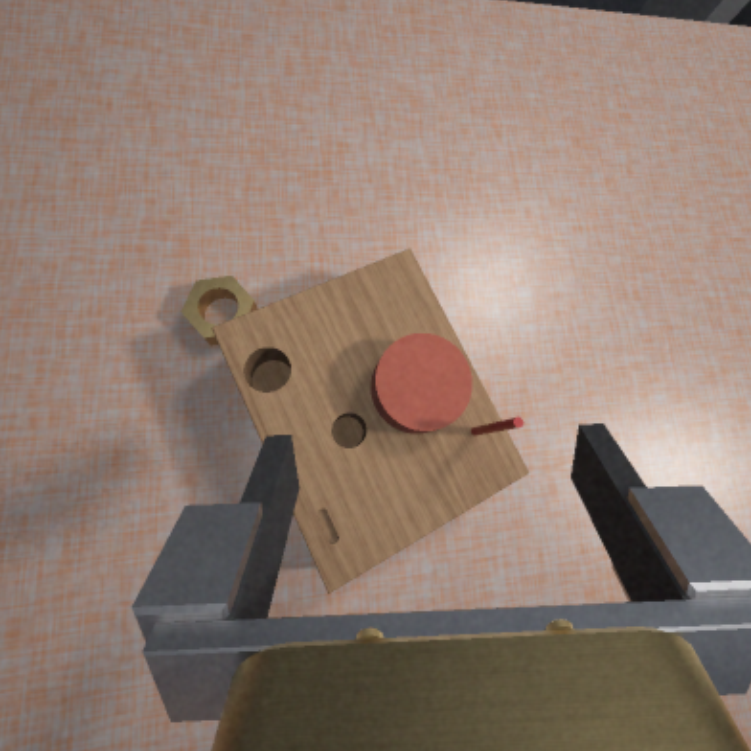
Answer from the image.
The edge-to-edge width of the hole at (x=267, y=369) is 0.025 meters.
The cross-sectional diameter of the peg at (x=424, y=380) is 0.051 meters.
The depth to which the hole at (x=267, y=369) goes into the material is 0.034 meters.
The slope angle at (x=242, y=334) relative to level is 0 degrees.
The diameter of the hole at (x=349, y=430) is 0.019 meters.
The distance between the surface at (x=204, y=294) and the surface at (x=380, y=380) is 0.141 meters.
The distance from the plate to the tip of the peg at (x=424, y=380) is 0.024 meters.
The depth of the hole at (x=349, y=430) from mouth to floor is 0.022 meters.
